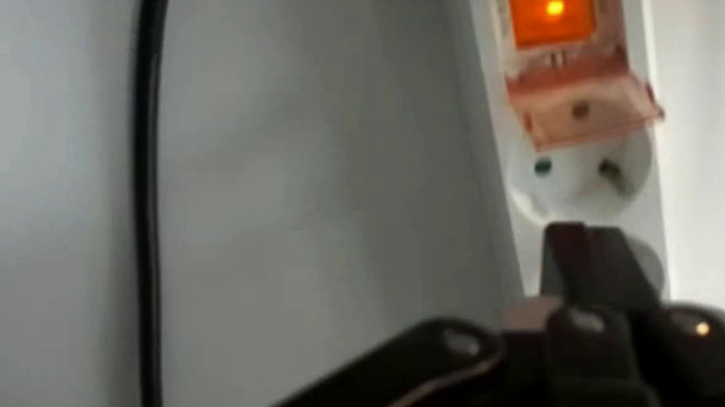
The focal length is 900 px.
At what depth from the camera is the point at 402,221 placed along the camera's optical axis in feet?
0.937

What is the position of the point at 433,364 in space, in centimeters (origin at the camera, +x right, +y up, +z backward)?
(0.9, -2.1, -11.5)

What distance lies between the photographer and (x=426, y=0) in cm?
25.6

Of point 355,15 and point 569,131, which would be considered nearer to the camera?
point 569,131

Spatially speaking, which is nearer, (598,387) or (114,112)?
(598,387)

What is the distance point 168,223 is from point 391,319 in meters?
0.079

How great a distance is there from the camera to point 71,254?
0.285 m

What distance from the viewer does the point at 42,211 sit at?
0.910 feet

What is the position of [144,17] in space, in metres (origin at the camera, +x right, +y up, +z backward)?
(-0.059, 0.051, -0.248)

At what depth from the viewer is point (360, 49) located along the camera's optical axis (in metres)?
0.261

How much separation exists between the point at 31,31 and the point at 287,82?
71 millimetres

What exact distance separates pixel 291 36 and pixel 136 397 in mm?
136

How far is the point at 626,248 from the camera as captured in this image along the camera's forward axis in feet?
0.510

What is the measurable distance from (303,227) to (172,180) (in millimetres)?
42

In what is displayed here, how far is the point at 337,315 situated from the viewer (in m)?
0.300

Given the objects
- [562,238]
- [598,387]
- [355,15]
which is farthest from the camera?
[355,15]

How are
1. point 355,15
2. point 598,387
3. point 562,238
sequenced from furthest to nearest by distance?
point 355,15 → point 562,238 → point 598,387

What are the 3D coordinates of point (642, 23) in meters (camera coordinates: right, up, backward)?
(0.071, 0.046, -0.223)

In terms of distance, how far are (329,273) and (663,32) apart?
128mm

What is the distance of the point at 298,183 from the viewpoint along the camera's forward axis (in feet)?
0.913

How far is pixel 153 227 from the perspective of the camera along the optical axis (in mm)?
278

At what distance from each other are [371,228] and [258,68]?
6.3cm
